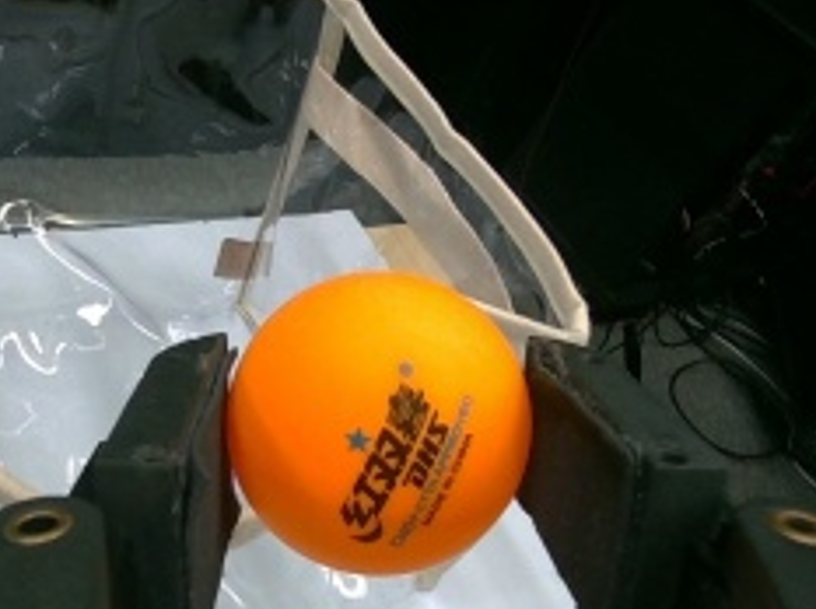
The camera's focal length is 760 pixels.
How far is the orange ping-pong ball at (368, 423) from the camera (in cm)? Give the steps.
True size ≈ 3.6 cm
Edges: (229, 423), (530, 423)
Apparent size = 530 - 229 = 301 px
Distance from the camera = focal length · true size / apparent size = 760 · 3.6 / 301 = 9.1 cm
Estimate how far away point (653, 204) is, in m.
1.476
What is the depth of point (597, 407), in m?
0.080
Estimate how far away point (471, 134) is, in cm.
145.4
